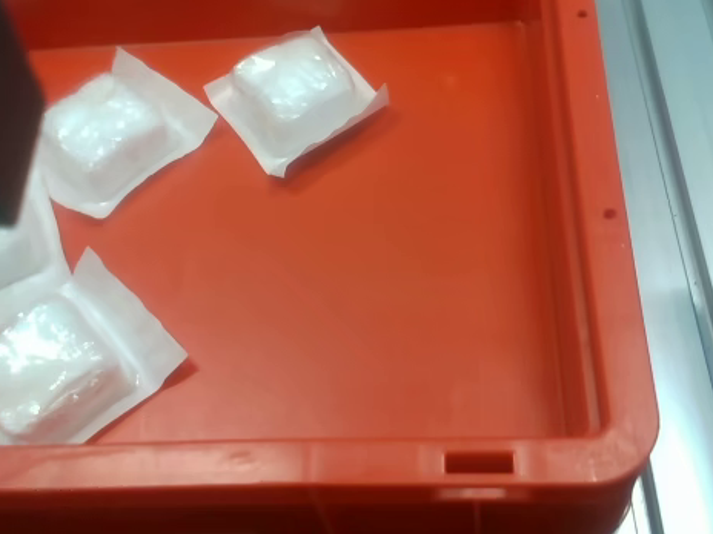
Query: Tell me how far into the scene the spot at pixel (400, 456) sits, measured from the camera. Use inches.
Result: About 11.7 inches.
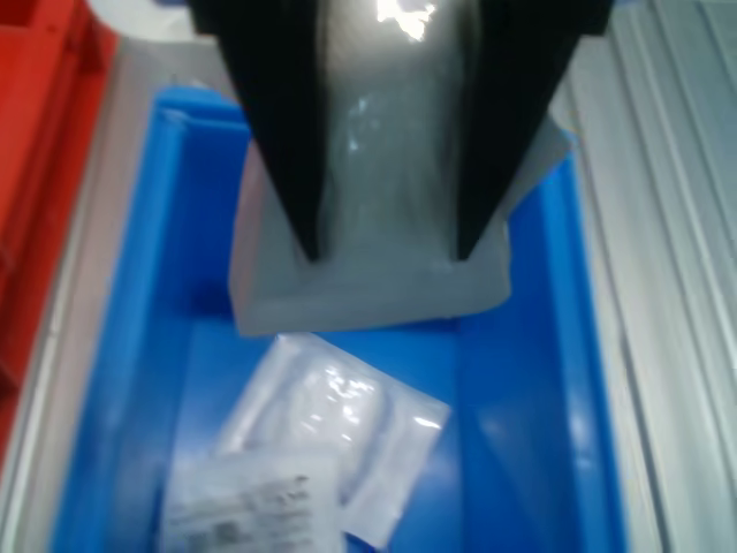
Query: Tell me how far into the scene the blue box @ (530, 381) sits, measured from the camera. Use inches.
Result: About 9.8 inches.
